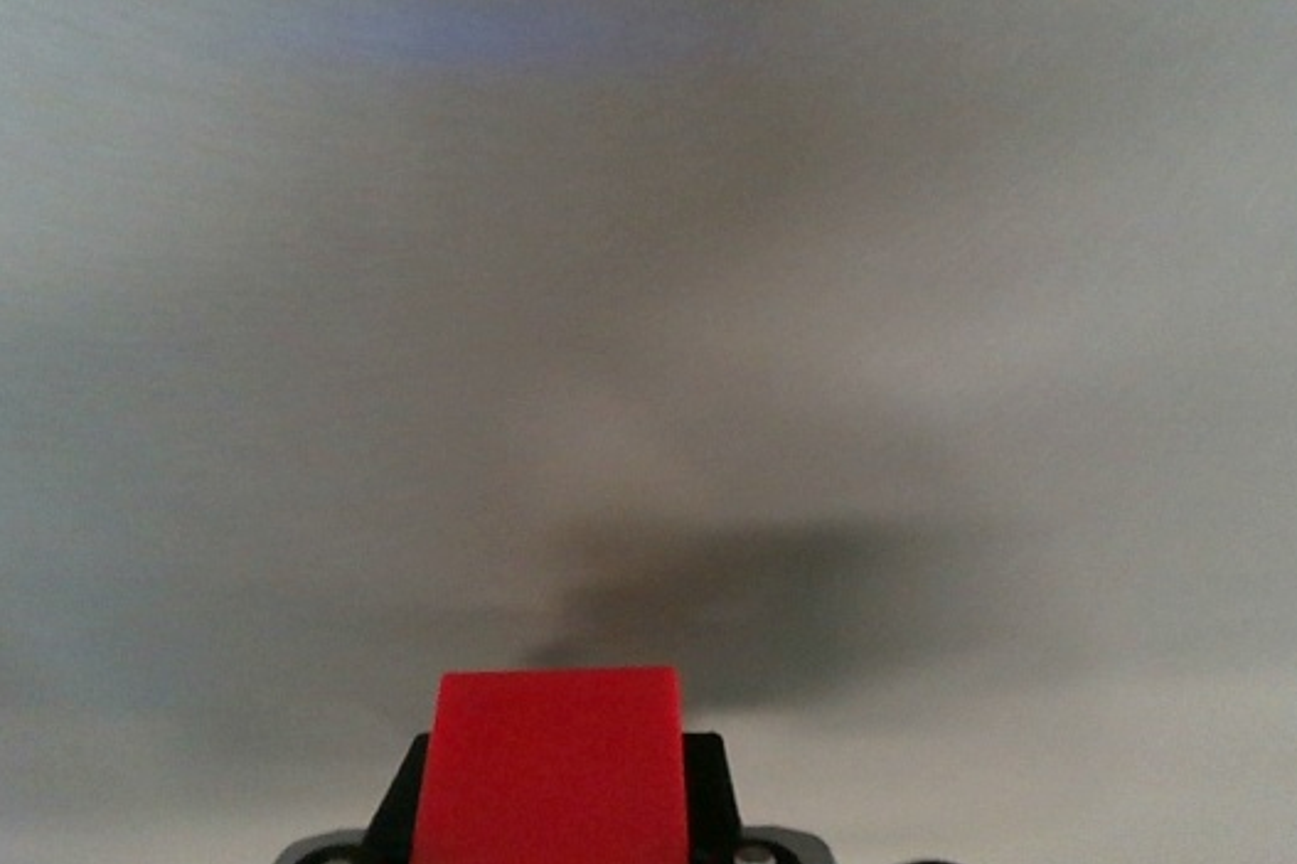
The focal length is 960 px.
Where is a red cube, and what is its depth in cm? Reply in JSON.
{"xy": [552, 813], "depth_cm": 12.5}
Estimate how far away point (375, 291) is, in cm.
12.6
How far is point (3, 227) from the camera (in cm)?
12.6
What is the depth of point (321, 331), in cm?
13.0
